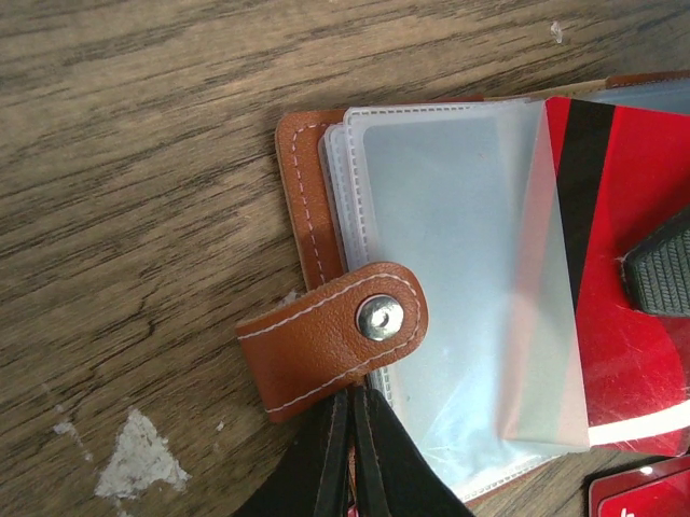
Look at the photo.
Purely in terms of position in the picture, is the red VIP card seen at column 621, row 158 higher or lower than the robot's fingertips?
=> In the picture, the red VIP card seen at column 621, row 158 appears higher than the robot's fingertips.
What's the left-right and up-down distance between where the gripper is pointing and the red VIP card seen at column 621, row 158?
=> Centering the claw on the red VIP card seen at column 621, row 158 means moving it 0.066 meters right and 0.051 meters up.
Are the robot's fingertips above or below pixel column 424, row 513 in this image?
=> The robot's fingertips appear above pixel column 424, row 513 in the image.
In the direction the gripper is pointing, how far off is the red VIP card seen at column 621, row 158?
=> Counting only the direction the gripper points, the red VIP card seen at column 621, row 158 is ahead of the jaw tips by 0.032 meters.
